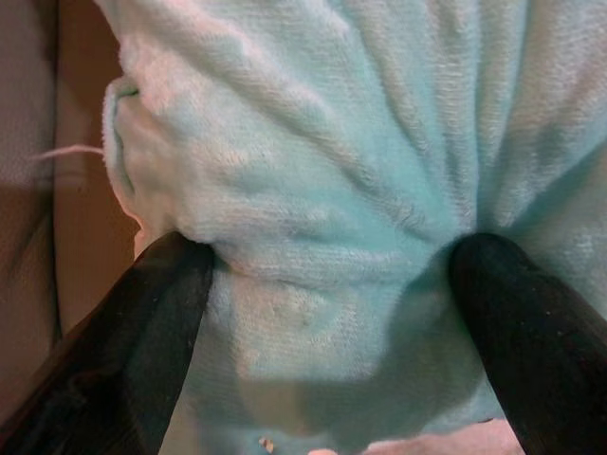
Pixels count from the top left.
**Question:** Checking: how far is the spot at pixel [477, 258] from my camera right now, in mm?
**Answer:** 90 millimeters.

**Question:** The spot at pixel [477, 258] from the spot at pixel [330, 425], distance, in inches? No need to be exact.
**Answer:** 2 inches.

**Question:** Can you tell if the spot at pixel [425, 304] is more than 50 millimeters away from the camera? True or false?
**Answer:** True.

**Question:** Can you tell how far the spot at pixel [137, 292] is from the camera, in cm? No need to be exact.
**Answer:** 7 centimeters.

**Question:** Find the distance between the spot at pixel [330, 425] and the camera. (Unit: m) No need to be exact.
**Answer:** 0.10 meters.

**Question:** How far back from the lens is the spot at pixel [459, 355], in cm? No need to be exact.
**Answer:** 10 centimeters.

